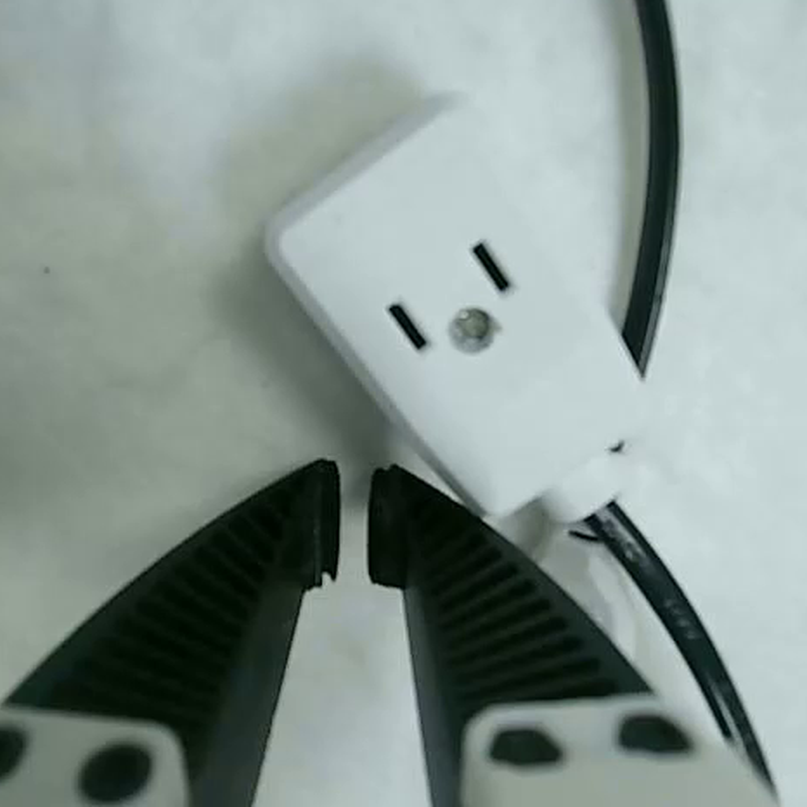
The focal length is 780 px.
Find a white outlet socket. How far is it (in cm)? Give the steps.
Location: (464, 331)
Endpoints: (378, 400), (556, 271)
Span in the image = √((556 - 378)² + (400 - 271)²) = 220 px
Actual span ≈ 3.0 cm
Depth = focal length · actual span / span in the image = 780 · 3.0 / 220 = 10.6 cm
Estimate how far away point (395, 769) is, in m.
0.152
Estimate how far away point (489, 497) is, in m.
0.115
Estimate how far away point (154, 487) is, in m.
0.133
